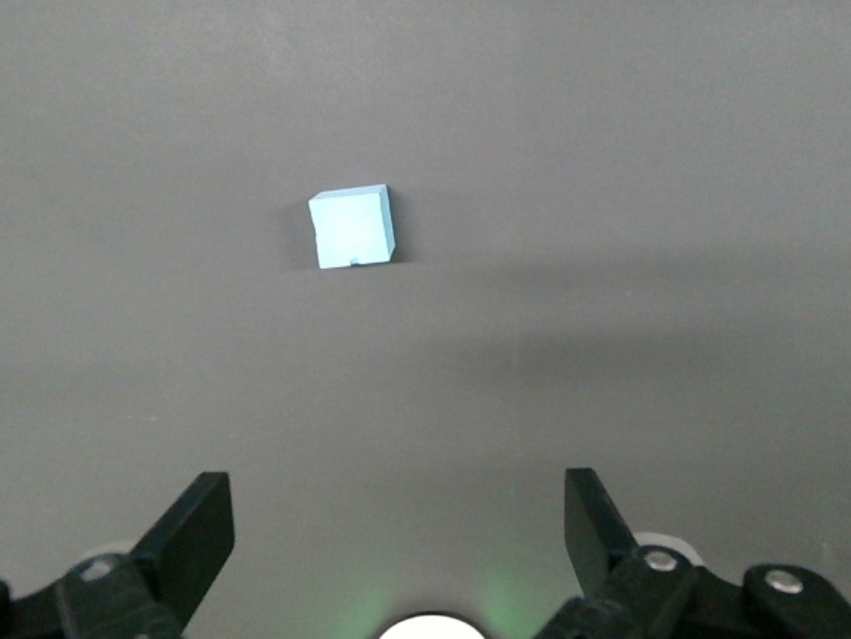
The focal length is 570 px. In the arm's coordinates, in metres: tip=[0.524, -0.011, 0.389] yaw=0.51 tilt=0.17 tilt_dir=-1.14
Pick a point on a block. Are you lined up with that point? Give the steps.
Block: pixel (351, 219)
Spot straight below the gripper: (430, 252)
Offset right in the picture ≈ -0.063 m
Offset up in the picture ≈ 0.041 m
Picture right, in the arm's axes = (cos(yaw), sin(yaw)) = (cos(0.51), sin(0.51)) = (0.873, 0.488)
Picture up, in the arm's axes = (-sin(yaw), cos(yaw)) = (-0.488, 0.873)
Move = offset right × picture right + offset up × picture up = -0.063 × (0.873, 0.488) + 0.041 × (-0.488, 0.873) = (-0.075, 0.005) m
Target = tip + move = (0.524, -0.011) + (-0.075, 0.005) = (0.449, -0.006) m
Length of the move = √((-0.075)² + 0.005²) = 0.075 m
Lined up (within 0.02 m)? 0.075 ≥ 0.02, so no
